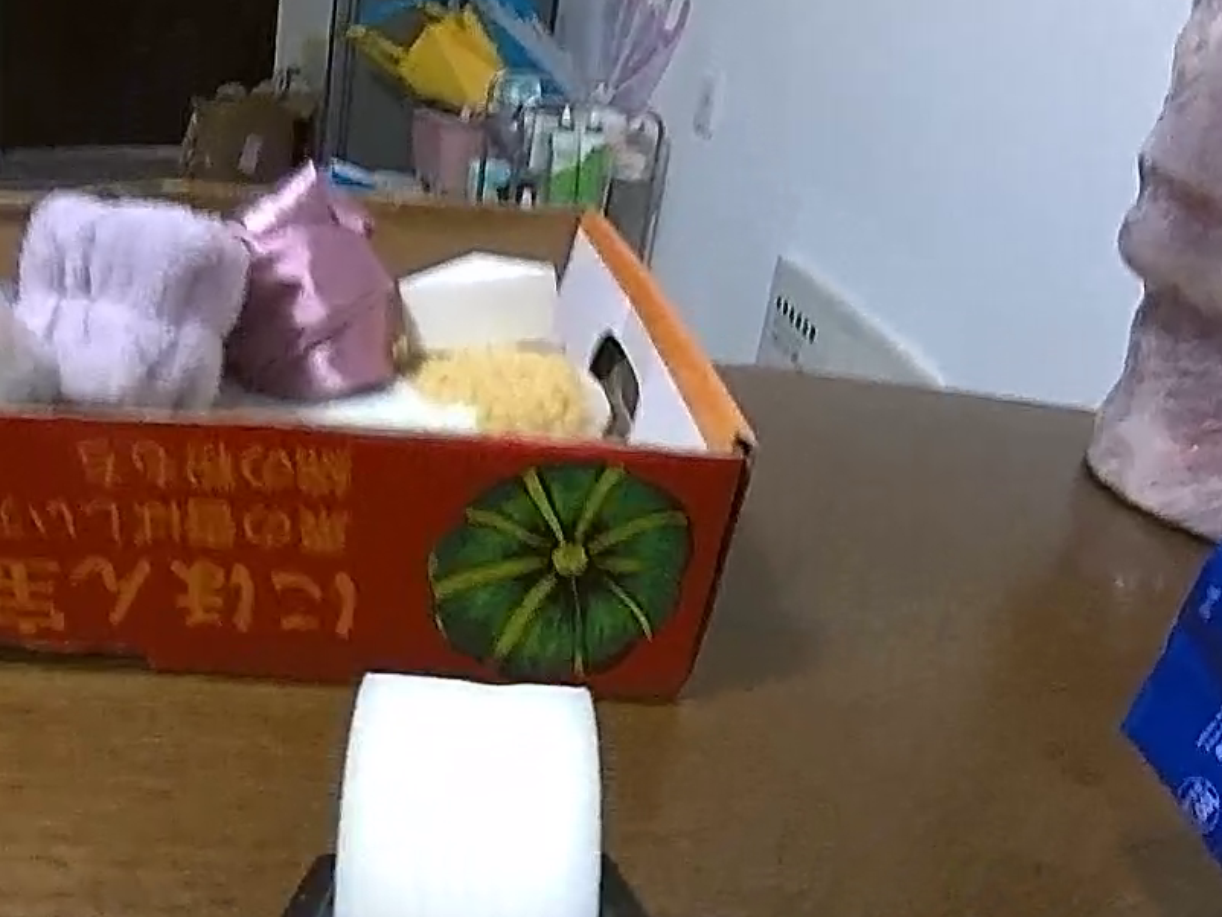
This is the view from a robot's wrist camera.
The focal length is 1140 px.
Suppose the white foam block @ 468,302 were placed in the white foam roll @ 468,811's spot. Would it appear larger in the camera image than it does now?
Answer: Yes.
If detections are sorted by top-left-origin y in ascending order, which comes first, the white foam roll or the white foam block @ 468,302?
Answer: The white foam block.
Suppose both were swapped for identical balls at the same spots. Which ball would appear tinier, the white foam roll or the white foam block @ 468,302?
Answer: The white foam block.
